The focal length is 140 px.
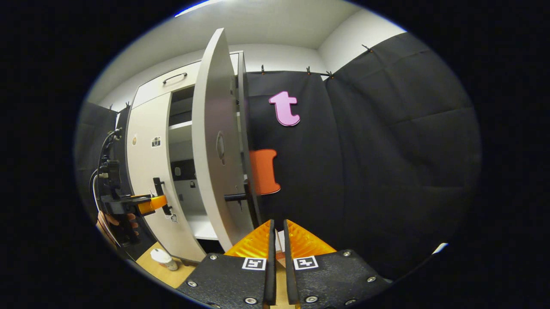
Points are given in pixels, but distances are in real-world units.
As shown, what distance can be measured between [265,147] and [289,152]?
6.0 centimetres

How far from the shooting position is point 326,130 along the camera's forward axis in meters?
0.35

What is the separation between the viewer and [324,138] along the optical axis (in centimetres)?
35.1

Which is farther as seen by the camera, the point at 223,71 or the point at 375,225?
the point at 375,225

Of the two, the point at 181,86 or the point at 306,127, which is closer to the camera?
the point at 181,86

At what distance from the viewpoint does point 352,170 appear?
32.5 centimetres

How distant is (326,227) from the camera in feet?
1.10

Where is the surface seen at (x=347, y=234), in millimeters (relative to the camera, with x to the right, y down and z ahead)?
(218, 264, 314)

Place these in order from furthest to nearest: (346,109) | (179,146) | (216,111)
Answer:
(346,109) → (179,146) → (216,111)

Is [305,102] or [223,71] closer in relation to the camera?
[223,71]

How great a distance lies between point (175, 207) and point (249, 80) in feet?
1.30

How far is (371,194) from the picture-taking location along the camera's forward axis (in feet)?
0.86

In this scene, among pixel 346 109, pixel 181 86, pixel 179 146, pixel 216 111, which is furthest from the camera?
pixel 346 109

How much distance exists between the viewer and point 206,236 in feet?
0.53

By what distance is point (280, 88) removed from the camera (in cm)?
34.7

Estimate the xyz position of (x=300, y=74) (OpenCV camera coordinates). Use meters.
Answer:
(0.082, -0.313, 0.371)

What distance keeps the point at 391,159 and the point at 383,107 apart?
12.7 cm

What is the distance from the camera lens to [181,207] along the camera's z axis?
0.22 m

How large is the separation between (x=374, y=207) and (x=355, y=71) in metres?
0.41

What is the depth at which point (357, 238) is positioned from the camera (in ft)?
0.91

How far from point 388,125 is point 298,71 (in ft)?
1.11

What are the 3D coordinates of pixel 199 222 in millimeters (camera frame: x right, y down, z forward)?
(-136, 131, 192)

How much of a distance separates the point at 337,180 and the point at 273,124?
24.0 cm
